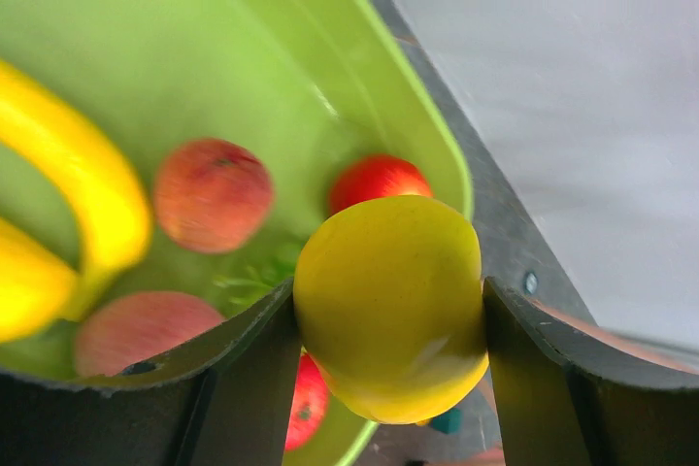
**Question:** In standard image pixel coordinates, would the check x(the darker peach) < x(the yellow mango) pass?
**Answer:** yes

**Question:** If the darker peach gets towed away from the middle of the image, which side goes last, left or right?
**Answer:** right

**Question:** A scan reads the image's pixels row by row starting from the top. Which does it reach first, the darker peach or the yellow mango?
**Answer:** the darker peach

